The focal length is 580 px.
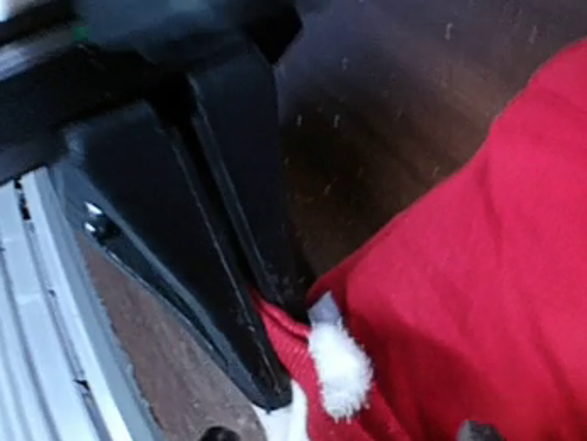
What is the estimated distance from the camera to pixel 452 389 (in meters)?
0.12

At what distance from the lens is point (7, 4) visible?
0.10m

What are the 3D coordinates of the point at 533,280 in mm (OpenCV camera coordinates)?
(50, 14, 114)

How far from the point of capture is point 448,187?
13.4 cm

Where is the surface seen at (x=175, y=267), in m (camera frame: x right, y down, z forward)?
(-0.024, 0.010, 0.117)

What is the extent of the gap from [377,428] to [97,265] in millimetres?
155

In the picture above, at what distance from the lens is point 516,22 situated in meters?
0.14

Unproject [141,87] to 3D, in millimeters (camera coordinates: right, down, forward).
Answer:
(-31, -26, 111)

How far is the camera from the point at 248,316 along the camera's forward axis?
0.13 meters

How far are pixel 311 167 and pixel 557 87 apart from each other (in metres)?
0.08

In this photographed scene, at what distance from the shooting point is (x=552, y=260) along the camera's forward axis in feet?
0.37

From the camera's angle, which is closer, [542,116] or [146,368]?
[542,116]

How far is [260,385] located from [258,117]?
60 mm

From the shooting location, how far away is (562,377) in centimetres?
10.5

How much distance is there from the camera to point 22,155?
0.347ft

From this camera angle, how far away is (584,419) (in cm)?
10.0

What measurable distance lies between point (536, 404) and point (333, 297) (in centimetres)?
5.6

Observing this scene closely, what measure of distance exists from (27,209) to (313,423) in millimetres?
231

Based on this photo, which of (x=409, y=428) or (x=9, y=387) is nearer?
(x=409, y=428)

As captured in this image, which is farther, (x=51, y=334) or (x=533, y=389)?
(x=51, y=334)

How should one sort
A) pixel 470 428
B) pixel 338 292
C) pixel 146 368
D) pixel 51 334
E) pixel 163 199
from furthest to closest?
1. pixel 51 334
2. pixel 146 368
3. pixel 338 292
4. pixel 163 199
5. pixel 470 428

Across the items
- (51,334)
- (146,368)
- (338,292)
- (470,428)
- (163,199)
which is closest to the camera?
(470,428)

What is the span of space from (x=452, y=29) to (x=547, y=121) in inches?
1.90
